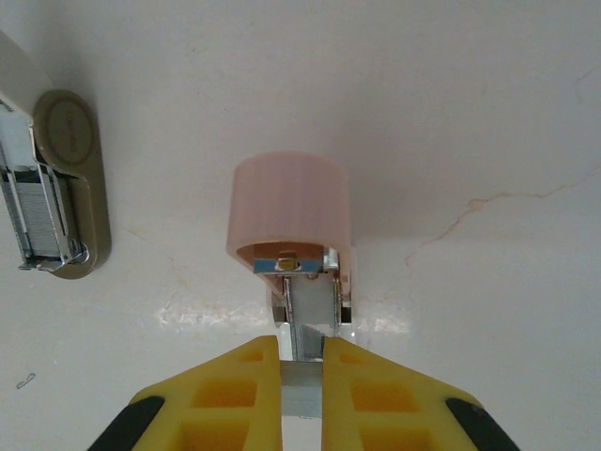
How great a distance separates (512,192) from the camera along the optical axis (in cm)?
11.7

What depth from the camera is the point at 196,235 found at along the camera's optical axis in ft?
0.44

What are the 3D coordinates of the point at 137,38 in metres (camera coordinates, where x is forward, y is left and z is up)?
(0.118, 0.052, 0.060)

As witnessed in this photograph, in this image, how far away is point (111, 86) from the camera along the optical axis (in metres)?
0.12

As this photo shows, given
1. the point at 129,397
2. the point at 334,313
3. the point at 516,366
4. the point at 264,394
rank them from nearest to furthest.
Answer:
1. the point at 264,394
2. the point at 334,313
3. the point at 516,366
4. the point at 129,397

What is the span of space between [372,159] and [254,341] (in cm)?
6.8

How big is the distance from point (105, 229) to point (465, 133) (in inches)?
5.04

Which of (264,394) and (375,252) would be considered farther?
(375,252)

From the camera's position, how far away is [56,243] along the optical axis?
122 millimetres

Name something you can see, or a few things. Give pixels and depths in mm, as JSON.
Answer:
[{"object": "pink stapler", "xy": [289, 211], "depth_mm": 61}]

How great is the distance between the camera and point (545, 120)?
111mm

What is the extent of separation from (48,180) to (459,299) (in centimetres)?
14.1

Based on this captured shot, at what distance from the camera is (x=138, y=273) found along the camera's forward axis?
14.1 cm

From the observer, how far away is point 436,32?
108 millimetres

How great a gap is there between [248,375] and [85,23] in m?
0.12

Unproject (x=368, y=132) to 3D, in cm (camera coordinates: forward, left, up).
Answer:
(11.8, -2.2, 3.0)

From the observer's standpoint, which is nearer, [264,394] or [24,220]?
[264,394]

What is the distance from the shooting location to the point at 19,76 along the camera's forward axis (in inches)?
3.82
